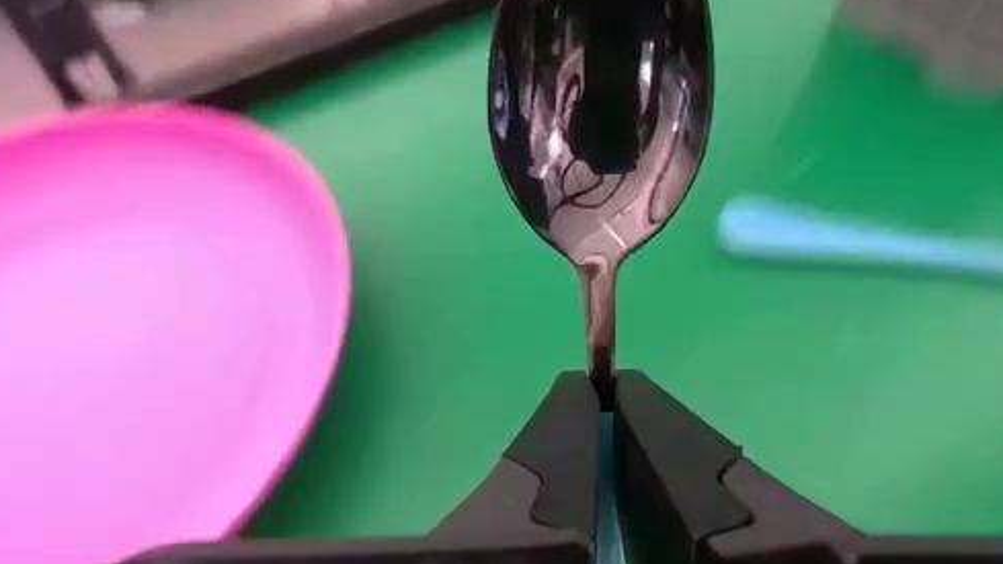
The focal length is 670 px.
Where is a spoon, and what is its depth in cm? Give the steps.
Position in the image: (604, 85)
Edges: (493, 150), (704, 150)
Size in pixels = 704 - 493 = 211 px
Actual size: about 3.3 cm
Distance = focal length * actual size / size in pixels = 670 * 3.3 / 211 = 10.5 cm
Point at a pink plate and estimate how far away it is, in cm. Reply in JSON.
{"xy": [85, 331], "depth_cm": 21.1}
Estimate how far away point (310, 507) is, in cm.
18.3
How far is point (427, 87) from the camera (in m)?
0.293
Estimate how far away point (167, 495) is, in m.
0.174
